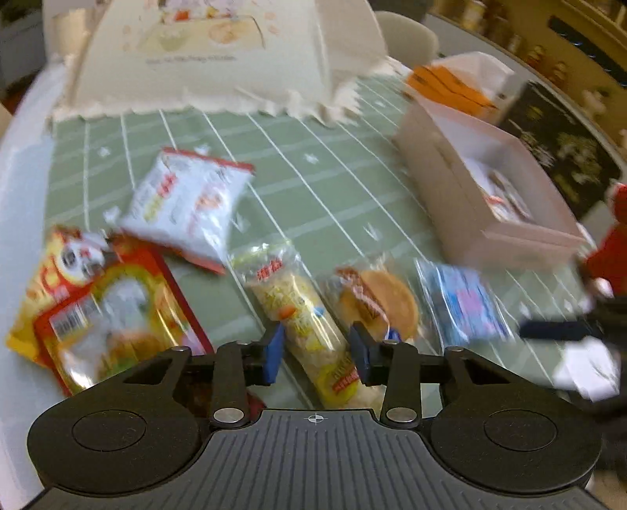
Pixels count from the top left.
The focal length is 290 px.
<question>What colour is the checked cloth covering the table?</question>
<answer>The cloth is green with white lines.</answer>
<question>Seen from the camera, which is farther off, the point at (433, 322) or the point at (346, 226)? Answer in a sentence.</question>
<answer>The more distant is the point at (346, 226).</answer>
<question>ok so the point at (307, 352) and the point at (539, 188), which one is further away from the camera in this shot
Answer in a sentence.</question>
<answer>The point at (539, 188) is further.</answer>
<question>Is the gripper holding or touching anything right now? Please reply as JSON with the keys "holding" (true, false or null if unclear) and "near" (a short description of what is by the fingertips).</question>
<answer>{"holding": false, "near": "a long yellow packaged snack and a packet with a round brown snack"}</answer>
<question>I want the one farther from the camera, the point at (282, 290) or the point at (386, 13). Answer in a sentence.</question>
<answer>That's the point at (386, 13).</answer>
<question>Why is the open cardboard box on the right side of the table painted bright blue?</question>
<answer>It isn't blue; it's pale pinkish-beige.</answer>
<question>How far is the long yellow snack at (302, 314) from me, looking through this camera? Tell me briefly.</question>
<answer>Roughly 151 mm.</answer>
